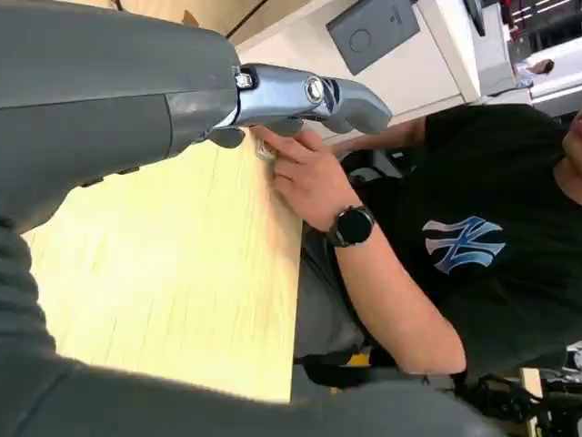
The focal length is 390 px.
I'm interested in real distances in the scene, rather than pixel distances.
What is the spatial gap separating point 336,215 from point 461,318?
0.694 ft

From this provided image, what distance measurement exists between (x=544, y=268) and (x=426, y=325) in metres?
0.177

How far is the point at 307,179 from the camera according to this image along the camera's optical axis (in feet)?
1.545

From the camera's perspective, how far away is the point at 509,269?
0.519 m

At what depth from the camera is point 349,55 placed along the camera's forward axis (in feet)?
1.299

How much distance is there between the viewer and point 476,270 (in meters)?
0.535

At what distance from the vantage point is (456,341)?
48.5 centimetres

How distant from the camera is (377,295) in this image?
481 mm

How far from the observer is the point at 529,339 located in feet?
1.587

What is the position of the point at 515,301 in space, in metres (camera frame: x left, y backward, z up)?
(-0.288, -0.496, -0.107)

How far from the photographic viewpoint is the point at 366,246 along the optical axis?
1.550ft

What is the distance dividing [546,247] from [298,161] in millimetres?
348

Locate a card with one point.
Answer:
(266, 151)

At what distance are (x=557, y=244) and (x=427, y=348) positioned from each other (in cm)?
22.5

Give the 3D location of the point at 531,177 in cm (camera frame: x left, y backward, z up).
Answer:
(-34.6, -55.6, 5.8)
